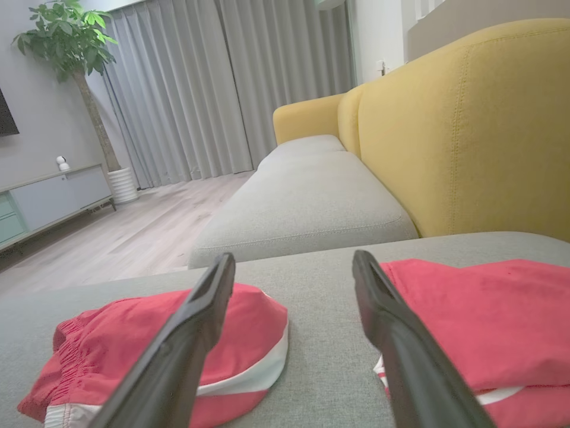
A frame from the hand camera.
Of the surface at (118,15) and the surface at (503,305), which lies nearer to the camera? the surface at (503,305)
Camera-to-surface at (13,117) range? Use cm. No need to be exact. 249 centimetres
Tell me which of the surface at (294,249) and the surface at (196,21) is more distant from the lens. the surface at (196,21)
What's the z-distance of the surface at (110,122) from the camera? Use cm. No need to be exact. 371 centimetres
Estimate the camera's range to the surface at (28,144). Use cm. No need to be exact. 260 centimetres
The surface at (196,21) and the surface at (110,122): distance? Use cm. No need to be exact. 159 centimetres
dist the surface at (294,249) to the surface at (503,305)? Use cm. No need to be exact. 45 centimetres
